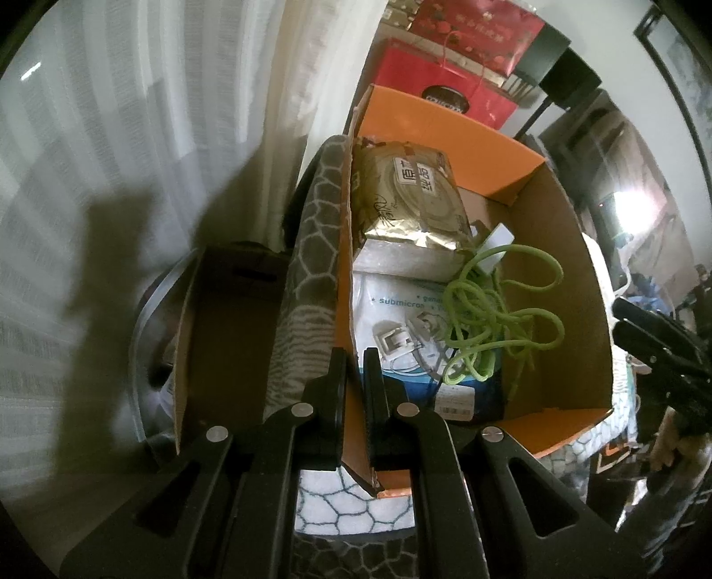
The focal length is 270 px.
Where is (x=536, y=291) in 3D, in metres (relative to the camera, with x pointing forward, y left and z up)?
(0.265, -0.208, -0.005)

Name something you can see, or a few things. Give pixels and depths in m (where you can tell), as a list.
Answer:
- gold pouch [410,196]: 0.197 m
- open orange-lined cardboard box [445,134]: 0.246 m
- loose green cord [499,321]
- brown open carton [227,339]: 0.405 m

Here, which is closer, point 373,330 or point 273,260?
point 373,330

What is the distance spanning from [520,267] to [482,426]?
0.632ft

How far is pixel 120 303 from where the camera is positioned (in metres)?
0.242

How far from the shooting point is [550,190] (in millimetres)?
254

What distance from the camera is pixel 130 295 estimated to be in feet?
0.856

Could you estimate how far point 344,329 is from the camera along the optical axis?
0.415 ft

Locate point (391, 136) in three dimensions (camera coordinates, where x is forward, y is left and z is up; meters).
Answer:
(0.254, -0.038, 0.156)

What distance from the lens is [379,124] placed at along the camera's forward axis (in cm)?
24.1

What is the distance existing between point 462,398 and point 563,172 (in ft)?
3.459

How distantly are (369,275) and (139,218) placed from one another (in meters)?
0.248

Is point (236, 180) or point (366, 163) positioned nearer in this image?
point (366, 163)

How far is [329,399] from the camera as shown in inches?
3.41

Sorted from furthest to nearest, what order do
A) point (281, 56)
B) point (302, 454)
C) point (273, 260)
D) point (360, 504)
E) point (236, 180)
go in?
point (273, 260), point (236, 180), point (281, 56), point (360, 504), point (302, 454)

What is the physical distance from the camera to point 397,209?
7.44 inches

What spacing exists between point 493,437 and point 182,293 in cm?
42.6

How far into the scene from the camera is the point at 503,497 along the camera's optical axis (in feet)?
0.139
